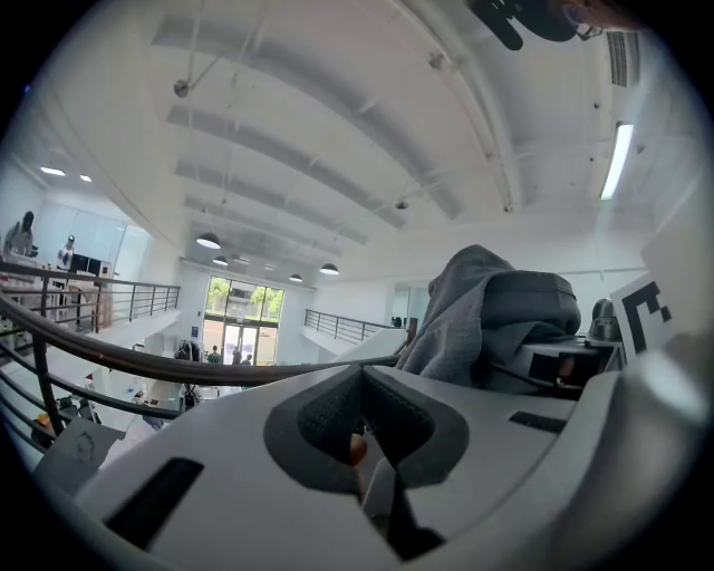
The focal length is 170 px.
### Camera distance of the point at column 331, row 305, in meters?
It's 6.098 meters away.

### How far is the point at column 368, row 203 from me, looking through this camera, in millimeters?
Close to 3610 millimeters.

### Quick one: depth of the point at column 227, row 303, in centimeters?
Depth: 545.1 centimeters.

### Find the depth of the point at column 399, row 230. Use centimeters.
442.1 centimeters from the camera.

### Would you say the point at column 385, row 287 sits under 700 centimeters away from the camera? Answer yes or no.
Yes

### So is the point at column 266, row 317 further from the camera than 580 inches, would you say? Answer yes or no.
No

